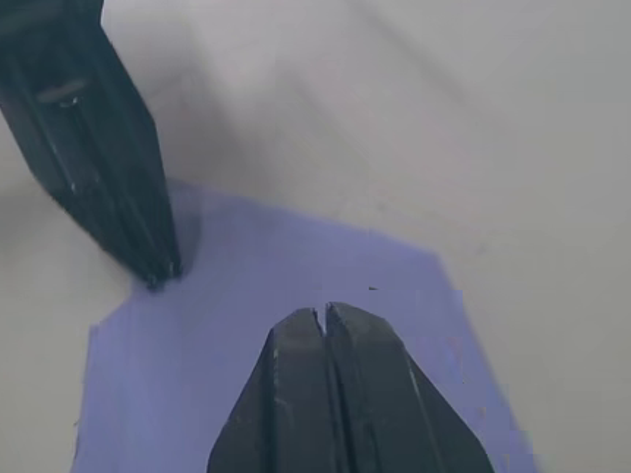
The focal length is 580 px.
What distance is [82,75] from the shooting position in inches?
5.63

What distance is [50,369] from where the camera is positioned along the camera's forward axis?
0.14 m

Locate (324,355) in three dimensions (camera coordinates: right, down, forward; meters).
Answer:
(0.001, 0.016, 0.076)

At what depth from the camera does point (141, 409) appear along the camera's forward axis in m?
0.12

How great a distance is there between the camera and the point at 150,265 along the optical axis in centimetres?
14.5

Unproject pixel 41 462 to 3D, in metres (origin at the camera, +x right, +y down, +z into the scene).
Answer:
(-0.061, 0.051, 0.122)

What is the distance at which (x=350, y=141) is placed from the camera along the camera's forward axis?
177mm

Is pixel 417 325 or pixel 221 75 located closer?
pixel 417 325

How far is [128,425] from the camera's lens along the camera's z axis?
0.12m

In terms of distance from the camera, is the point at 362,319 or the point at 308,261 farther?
the point at 308,261

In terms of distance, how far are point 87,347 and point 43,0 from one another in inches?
3.38

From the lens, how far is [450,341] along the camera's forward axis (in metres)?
0.12

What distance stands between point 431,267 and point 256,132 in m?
0.08

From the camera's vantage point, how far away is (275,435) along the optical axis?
0.207ft

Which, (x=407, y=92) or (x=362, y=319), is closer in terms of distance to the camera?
(x=362, y=319)

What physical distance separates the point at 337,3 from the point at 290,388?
20.3 centimetres

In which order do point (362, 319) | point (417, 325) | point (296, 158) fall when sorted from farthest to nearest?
point (296, 158) > point (417, 325) > point (362, 319)

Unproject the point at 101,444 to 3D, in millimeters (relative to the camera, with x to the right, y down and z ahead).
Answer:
(-47, 46, 120)

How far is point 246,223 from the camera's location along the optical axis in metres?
0.16

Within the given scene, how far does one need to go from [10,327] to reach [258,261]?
71 mm

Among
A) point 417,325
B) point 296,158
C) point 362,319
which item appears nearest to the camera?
point 362,319

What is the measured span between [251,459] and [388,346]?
25 millimetres

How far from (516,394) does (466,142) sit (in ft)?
0.26
